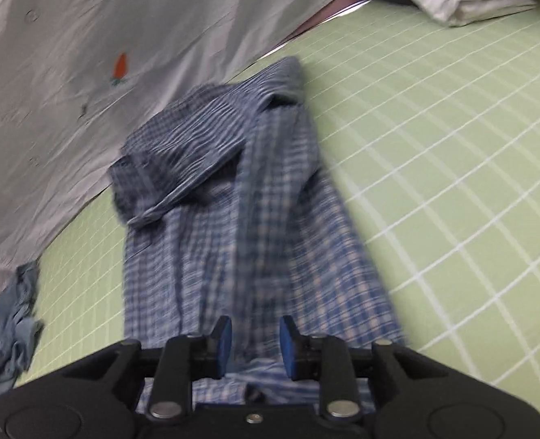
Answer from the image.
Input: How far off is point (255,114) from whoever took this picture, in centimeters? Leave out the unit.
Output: 30.7
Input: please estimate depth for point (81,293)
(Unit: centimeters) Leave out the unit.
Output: 43.2
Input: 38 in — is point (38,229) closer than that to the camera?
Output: yep
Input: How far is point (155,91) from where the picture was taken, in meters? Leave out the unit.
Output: 0.573
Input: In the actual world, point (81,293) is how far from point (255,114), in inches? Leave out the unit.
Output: 15.9
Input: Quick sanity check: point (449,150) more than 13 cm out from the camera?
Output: yep
